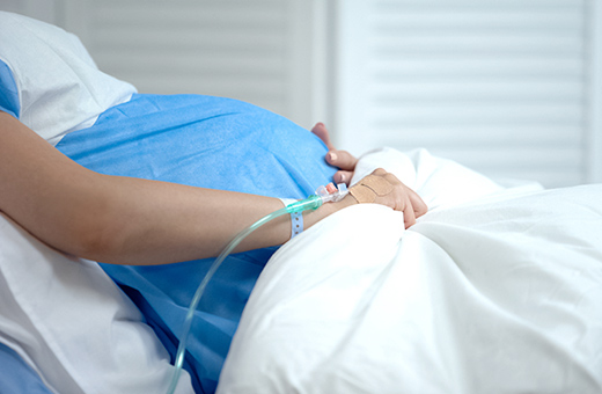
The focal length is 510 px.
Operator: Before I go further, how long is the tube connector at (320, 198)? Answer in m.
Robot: The maximum extent of the tube connector at (320, 198) is roughly 0.063 metres.
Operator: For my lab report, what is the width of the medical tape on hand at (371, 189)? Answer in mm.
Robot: A grasp on the medical tape on hand at (371, 189) requires a jaw opening of about 26 millimetres.
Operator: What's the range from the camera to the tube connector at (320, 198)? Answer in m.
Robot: In camera coordinates, the tube connector at (320, 198) has a depth of 0.481 metres.
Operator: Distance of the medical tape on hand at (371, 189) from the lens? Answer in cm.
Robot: Measured from the camera, the medical tape on hand at (371, 189) is 51.3 centimetres away.
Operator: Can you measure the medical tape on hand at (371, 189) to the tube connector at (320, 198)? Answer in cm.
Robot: In the real scene, the medical tape on hand at (371, 189) and the tube connector at (320, 198) are separated by 6.2 centimetres, point to point.
